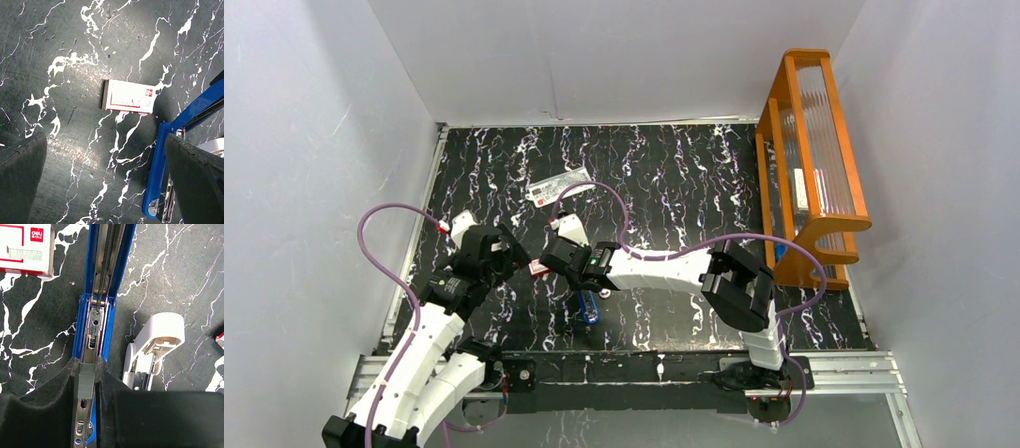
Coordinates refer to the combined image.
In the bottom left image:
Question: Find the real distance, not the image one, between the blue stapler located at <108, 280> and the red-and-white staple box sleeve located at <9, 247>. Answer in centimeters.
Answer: 8.7

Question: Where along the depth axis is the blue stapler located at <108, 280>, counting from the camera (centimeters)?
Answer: 13.5

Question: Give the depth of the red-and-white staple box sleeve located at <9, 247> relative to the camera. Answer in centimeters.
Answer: 15.3

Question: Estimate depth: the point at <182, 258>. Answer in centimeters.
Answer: 17.9

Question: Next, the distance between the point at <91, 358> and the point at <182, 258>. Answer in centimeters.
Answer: 11.5

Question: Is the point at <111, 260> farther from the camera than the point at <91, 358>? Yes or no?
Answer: No.

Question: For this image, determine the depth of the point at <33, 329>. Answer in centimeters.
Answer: 18.3

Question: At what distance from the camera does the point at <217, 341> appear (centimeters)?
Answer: 19.3

